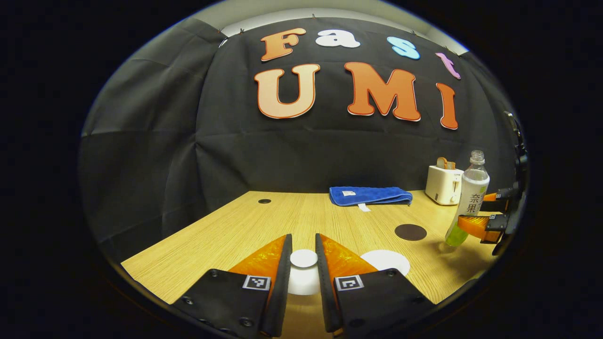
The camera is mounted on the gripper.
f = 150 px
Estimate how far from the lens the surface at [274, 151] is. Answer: approximately 67.8 centimeters
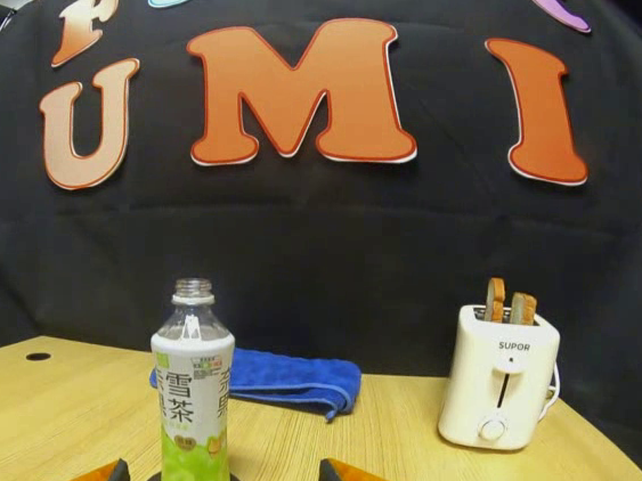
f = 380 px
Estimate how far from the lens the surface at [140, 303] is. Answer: approximately 57.7 centimeters
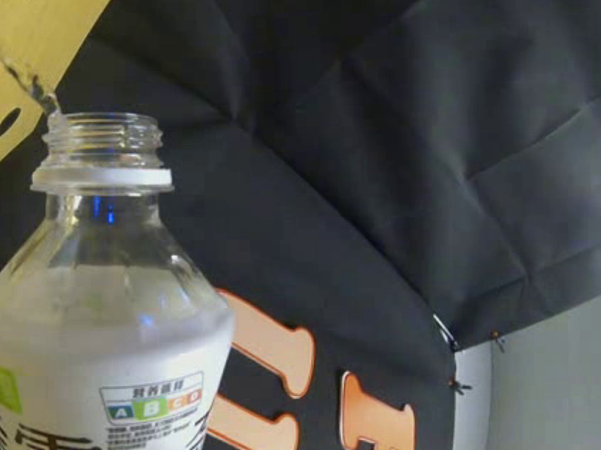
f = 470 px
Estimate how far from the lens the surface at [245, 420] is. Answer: approximately 59.3 centimeters
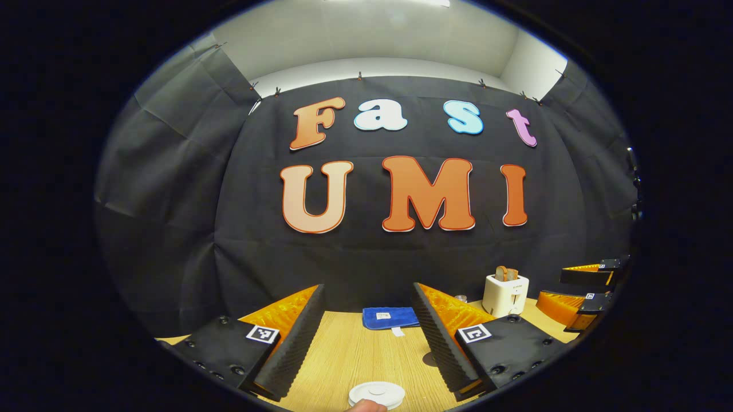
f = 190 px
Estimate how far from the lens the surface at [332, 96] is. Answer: approximately 78.5 centimeters
